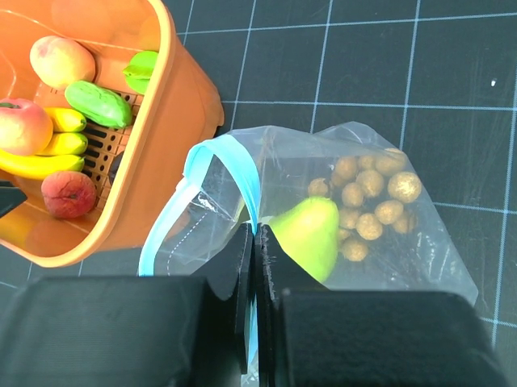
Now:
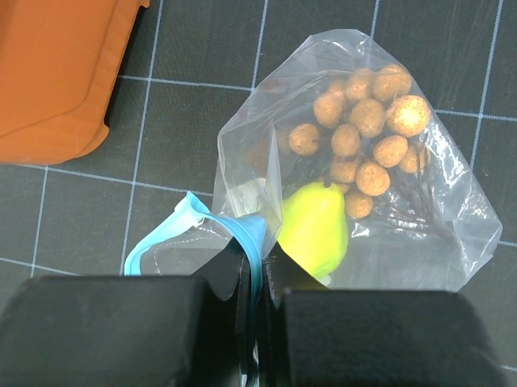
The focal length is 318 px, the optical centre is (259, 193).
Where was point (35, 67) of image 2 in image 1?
[151, 189]
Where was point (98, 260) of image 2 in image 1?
hidden
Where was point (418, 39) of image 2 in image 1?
[441, 146]
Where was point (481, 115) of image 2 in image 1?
[506, 211]
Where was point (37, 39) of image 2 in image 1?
[154, 172]
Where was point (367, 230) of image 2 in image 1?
hidden
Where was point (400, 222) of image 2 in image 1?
hidden
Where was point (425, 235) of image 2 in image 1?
hidden
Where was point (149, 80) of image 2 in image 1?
[222, 179]
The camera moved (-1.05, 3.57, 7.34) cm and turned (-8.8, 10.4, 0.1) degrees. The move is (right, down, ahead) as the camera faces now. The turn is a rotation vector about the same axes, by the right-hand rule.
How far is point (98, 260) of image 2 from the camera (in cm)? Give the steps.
Same point in image 1: hidden, so can't triangulate
Estimated depth ≈ 33.2 cm
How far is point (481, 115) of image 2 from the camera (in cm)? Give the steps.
Same point in image 1: (506, 211)
Lens distortion: small
Corrected for the turn = (506, 211) rotated by (8.8, -10.4, -0.1) degrees = (425, 162)
Shift in x = 425 − 481 = -56 px
Pixels from centre = 425 − 259 = 166 px
Depth = (focal length × move right − pixels from centre × move ahead) ÷ shift = (318 × (-1.05) − 166 × 7.34) ÷ (-56) = (-333.9 − 1218.44) ÷ (-56) = -1552.34 ÷ (-56) = 27.7 cm
